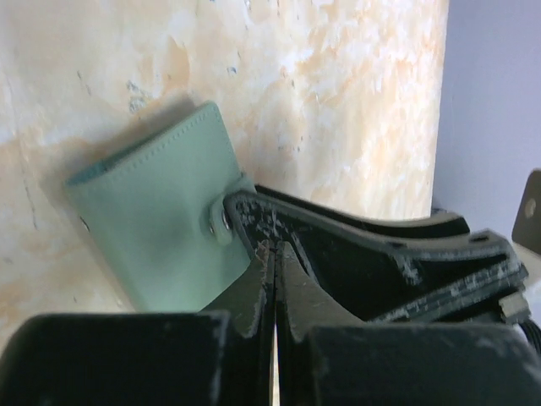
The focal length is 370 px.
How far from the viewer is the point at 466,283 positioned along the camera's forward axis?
0.467ft

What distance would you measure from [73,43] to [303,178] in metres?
0.17

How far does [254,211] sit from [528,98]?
0.48 meters

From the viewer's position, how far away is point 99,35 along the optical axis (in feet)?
0.44

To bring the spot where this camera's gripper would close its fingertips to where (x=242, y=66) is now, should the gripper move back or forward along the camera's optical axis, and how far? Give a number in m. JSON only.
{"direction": "forward", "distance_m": 0.044}

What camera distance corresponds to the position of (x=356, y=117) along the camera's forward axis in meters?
0.31

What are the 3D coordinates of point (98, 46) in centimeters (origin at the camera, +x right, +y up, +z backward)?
(-6.3, 5.7, -13.4)

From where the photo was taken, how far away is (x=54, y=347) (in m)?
0.03

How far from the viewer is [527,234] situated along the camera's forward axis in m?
0.18

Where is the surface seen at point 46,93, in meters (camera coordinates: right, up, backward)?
(-0.076, 0.037, -0.124)

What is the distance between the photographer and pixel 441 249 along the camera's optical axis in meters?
0.15

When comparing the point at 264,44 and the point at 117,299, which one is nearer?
the point at 117,299

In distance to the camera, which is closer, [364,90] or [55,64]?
[55,64]

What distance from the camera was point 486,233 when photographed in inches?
5.92

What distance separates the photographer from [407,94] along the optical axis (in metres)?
0.39

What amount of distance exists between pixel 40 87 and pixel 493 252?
0.17 metres

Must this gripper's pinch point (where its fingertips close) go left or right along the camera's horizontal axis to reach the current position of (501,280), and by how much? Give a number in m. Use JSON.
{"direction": "right", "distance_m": 0.088}

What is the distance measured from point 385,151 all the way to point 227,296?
317 mm

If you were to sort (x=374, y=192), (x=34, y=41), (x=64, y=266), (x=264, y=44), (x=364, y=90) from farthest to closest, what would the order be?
(x=374, y=192)
(x=364, y=90)
(x=264, y=44)
(x=64, y=266)
(x=34, y=41)

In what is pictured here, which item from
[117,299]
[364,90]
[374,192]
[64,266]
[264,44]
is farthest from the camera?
[374,192]

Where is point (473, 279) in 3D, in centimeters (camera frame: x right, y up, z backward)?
(8.0, -3.0, -14.1)

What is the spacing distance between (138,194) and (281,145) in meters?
0.11

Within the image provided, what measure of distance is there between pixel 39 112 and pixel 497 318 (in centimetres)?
18.6

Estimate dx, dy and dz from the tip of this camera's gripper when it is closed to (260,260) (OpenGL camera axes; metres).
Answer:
(-0.005, 0.001, 0.030)

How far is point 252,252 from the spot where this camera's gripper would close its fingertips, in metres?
0.03

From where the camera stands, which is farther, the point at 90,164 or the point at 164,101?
the point at 164,101

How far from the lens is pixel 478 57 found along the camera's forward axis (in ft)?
1.60
